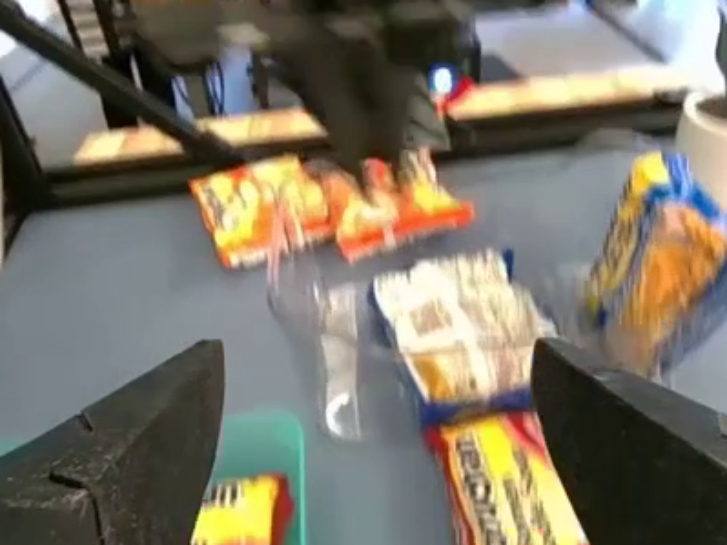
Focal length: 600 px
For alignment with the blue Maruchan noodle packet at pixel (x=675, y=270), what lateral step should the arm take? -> 16.8 centimetres right
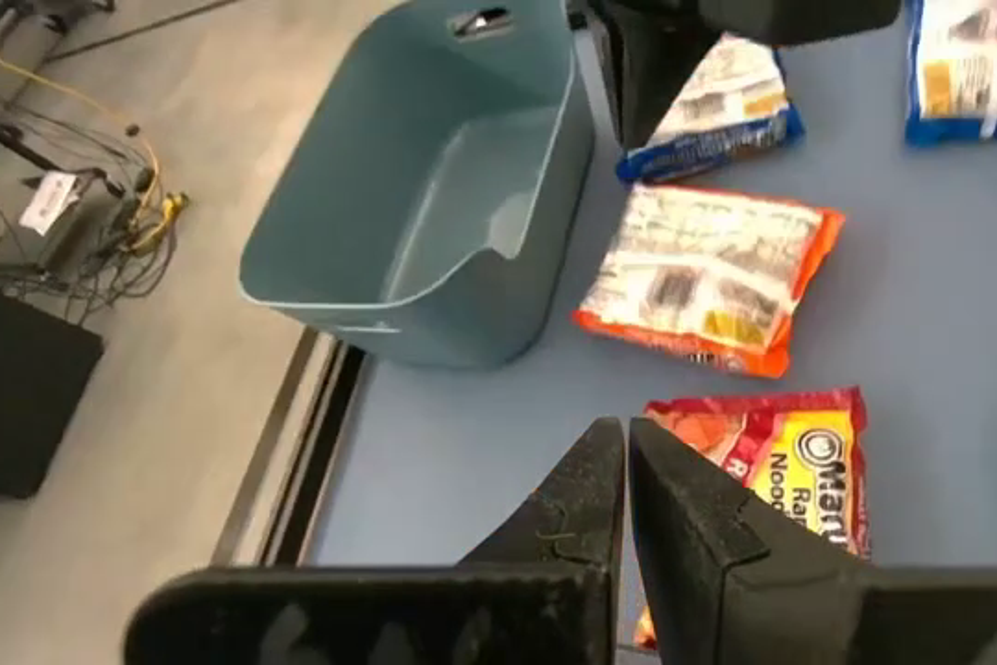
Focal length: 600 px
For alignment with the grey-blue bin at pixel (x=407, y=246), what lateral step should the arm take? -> 14.9 centimetres left
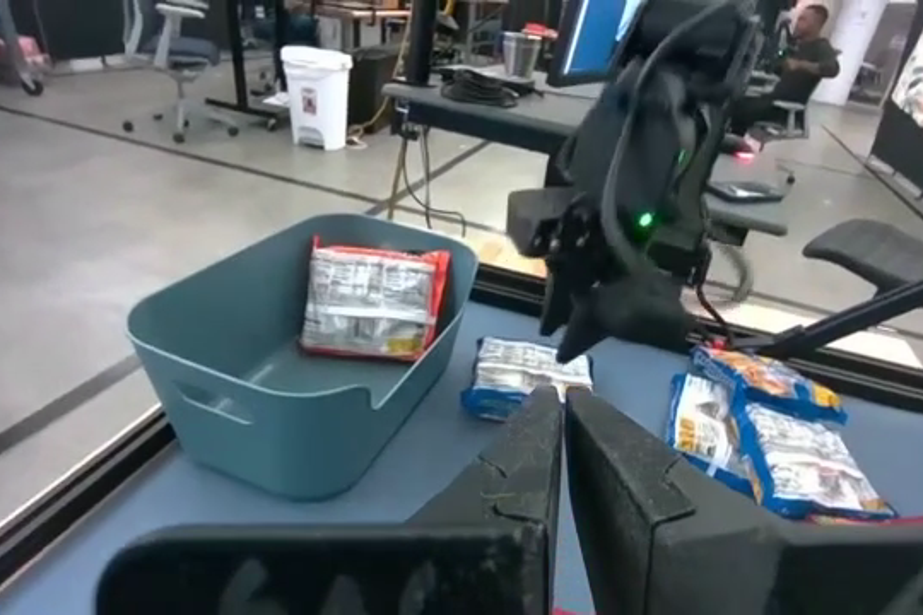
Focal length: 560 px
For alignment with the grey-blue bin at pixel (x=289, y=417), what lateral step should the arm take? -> 15.1 centimetres left
